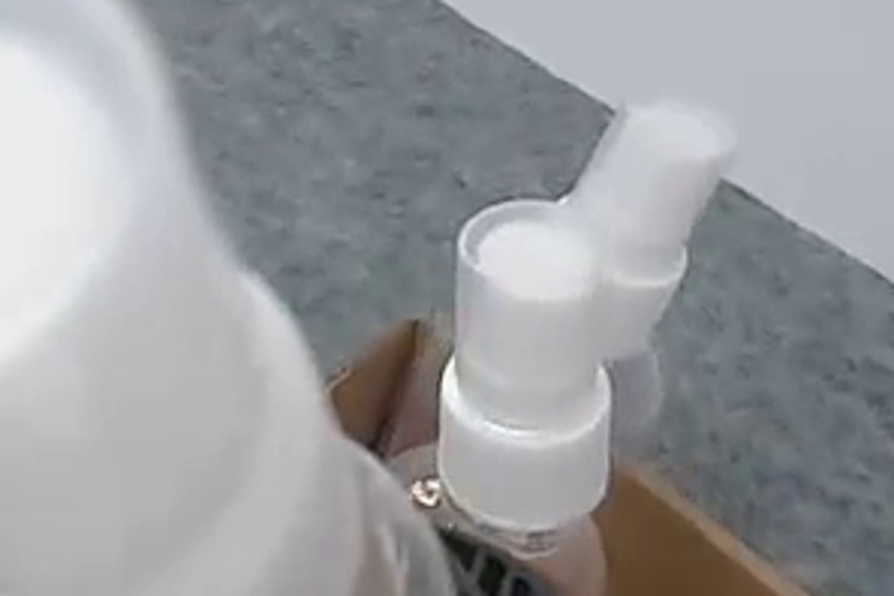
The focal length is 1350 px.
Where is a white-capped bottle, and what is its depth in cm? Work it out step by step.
Position in the image: (510, 474)
Endpoints: (440, 405), (608, 412)
Size in the image = √((608 - 440)² + (412 - 405)²) = 168 px
True size ≈ 2.5 cm
Distance from the camera = focal length × true size / size in the image = 1350 × 2.5 / 168 = 20.1 cm
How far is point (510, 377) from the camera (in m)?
0.194
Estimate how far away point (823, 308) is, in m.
0.469
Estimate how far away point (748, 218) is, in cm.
48.7
